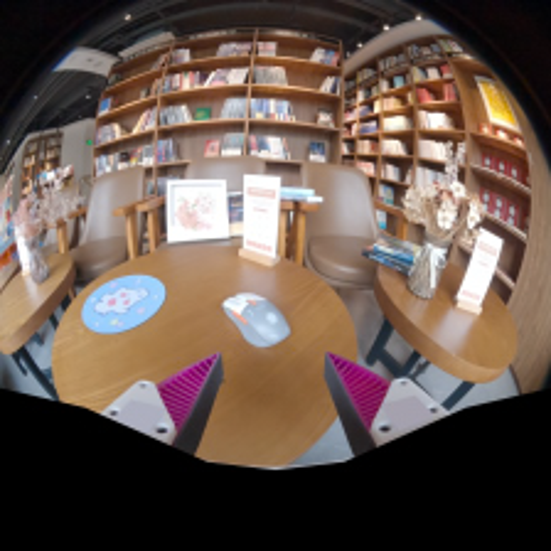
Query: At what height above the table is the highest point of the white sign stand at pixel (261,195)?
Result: ~202 millimeters
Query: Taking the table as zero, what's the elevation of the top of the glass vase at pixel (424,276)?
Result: ~148 millimeters
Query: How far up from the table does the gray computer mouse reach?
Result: ~38 millimeters
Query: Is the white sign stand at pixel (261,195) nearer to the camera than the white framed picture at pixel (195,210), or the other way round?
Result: the white sign stand
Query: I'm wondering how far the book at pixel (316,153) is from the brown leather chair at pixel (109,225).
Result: ~1855 millimeters
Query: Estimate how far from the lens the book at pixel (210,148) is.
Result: ~1808 millimeters
